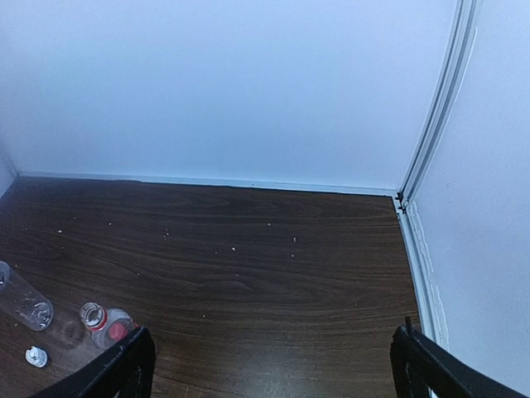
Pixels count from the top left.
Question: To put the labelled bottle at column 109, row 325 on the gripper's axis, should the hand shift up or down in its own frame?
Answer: Move down.

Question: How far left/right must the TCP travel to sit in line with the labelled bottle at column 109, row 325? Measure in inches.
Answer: About 7.2 in left.

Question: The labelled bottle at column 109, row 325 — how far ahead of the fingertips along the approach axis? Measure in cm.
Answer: Around 11.8 cm to go.

